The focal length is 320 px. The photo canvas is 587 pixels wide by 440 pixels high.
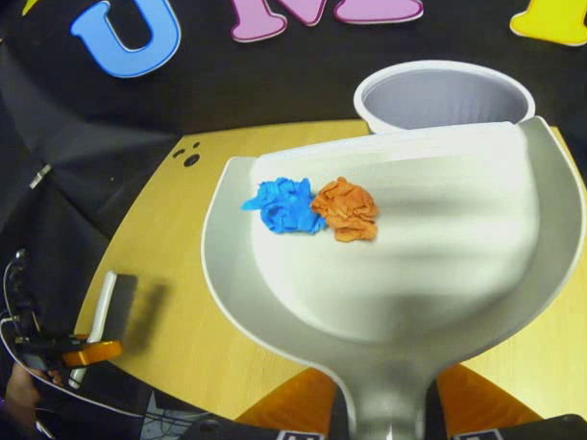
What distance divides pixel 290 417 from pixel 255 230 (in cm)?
12.7

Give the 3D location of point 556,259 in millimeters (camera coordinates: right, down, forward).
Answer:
(110, 20, 94)

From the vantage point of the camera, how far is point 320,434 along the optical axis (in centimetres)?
6.8

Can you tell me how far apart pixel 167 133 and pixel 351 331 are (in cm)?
78.8

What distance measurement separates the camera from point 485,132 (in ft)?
0.451

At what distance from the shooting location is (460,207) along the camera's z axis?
0.458 feet

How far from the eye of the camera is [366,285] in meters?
0.149

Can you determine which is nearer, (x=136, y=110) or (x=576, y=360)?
(x=576, y=360)

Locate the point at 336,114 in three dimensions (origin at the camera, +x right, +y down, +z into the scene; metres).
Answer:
(0.076, -0.237, 0.576)

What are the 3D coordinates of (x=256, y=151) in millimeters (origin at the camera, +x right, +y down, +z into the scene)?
(-83, -162, 640)

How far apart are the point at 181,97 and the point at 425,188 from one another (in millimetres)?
645

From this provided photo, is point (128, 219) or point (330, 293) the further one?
point (128, 219)

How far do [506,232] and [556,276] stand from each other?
40 millimetres

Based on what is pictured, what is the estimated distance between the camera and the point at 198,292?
0.458 metres

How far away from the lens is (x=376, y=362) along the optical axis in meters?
0.116

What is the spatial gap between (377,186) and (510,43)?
0.367m

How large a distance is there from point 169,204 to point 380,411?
626 millimetres

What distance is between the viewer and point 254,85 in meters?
0.553

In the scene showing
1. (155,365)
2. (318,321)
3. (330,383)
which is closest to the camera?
(330,383)

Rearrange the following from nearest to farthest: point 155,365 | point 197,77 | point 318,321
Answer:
point 318,321 < point 155,365 < point 197,77

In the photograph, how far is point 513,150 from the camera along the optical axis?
0.424 feet

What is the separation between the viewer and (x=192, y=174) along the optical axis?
670 mm

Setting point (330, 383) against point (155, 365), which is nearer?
point (330, 383)
